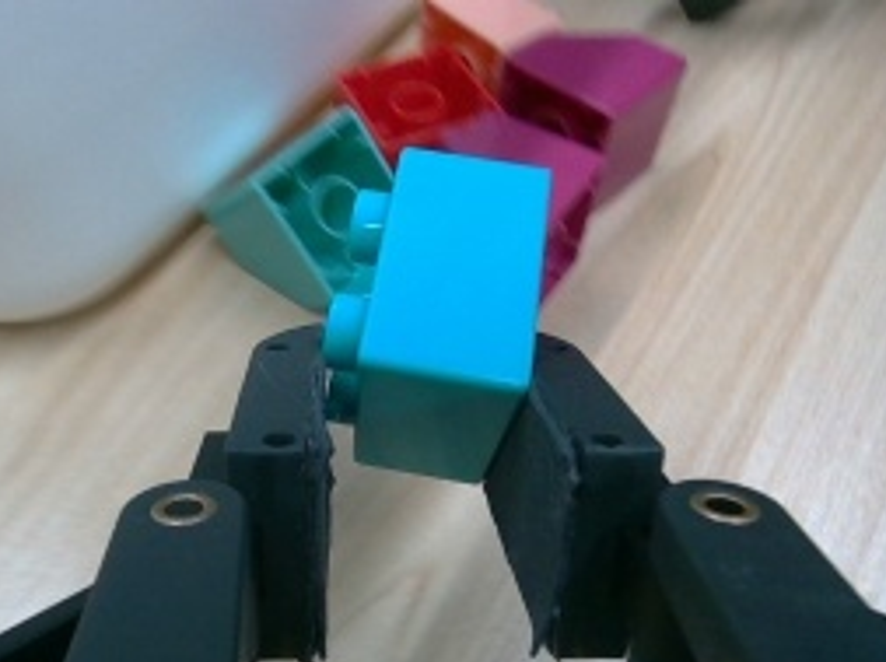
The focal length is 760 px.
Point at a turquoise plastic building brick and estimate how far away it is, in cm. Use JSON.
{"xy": [428, 338], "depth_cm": 8.5}
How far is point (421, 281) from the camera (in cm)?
8.6
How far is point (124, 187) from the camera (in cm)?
15.7
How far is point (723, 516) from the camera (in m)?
0.074
